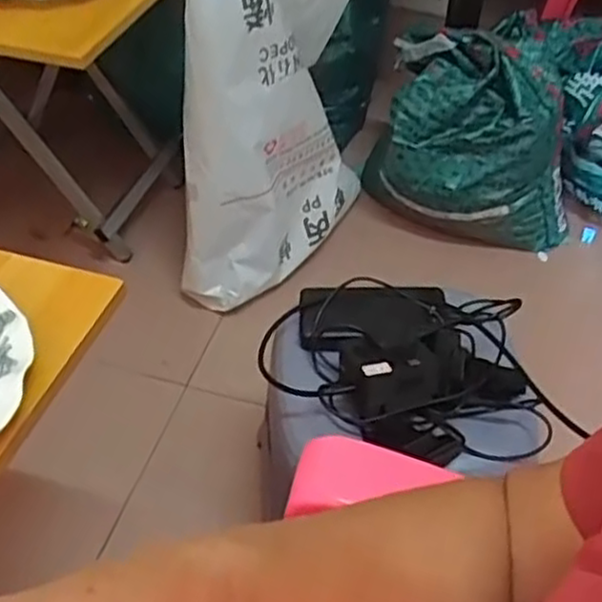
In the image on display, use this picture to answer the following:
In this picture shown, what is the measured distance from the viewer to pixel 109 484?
981 mm

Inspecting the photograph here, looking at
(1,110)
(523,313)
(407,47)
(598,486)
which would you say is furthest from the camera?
(523,313)

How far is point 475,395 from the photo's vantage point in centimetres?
68.0

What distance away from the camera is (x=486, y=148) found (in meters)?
1.105

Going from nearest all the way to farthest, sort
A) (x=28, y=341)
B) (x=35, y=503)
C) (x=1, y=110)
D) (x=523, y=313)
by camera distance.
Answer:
(x=28, y=341) → (x=35, y=503) → (x=1, y=110) → (x=523, y=313)

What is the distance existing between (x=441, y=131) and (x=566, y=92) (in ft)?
0.631

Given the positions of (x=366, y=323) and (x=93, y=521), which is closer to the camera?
(x=366, y=323)

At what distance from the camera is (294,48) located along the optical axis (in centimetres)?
99.2

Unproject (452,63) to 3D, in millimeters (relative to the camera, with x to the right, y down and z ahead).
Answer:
(229, -359, 1090)

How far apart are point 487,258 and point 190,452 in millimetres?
598

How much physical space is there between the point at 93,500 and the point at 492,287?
761 millimetres

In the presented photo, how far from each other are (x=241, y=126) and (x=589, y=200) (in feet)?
2.086

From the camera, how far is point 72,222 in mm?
1202

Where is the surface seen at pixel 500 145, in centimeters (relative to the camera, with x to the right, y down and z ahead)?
(30.3, -23.7, 109.8)

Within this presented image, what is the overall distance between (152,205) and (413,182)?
1.573 ft

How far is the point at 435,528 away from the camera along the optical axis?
32.1 cm

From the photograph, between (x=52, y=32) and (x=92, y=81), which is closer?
(x=52, y=32)

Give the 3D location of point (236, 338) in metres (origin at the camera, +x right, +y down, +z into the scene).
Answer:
(-0.100, 0.057, 1.134)

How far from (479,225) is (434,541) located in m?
0.945

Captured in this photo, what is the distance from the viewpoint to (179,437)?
1.042 meters

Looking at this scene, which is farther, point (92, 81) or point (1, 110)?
point (92, 81)

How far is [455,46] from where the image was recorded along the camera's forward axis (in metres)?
1.070

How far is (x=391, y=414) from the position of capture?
25.71 inches
